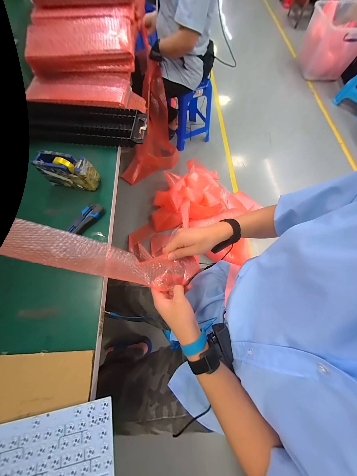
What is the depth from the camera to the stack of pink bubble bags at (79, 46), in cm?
55.9
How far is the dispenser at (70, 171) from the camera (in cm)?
41.5
